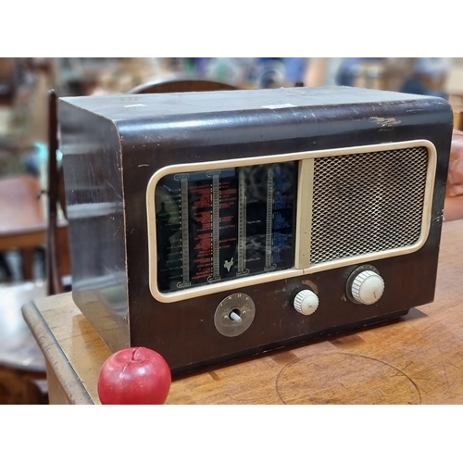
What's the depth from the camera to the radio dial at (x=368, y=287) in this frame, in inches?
44.9 in.
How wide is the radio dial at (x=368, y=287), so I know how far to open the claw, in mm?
43 mm.
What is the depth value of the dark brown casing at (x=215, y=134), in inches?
39.7 in.
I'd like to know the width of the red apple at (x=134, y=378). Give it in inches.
2.9 in.
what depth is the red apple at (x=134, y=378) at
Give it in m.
0.926 m.
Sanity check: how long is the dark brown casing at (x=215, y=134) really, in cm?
44.4 cm.
